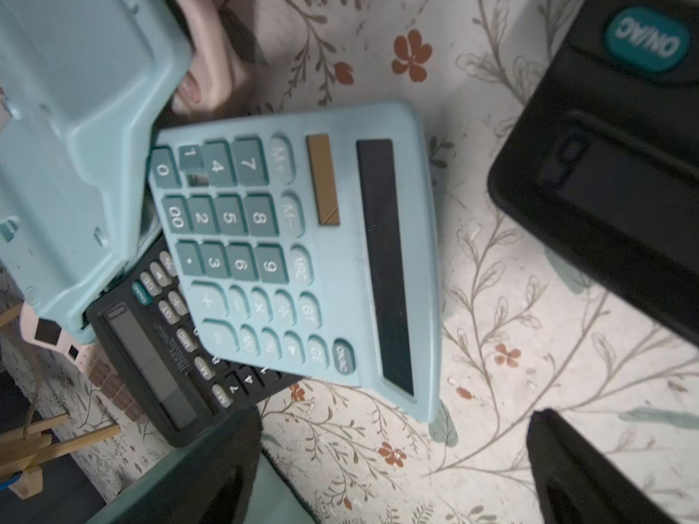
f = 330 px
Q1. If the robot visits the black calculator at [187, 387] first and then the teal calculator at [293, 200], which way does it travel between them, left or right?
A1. right

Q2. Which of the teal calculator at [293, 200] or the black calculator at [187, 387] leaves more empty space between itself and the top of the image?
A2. the black calculator

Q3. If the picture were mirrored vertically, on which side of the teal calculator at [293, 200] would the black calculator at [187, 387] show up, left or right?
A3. left

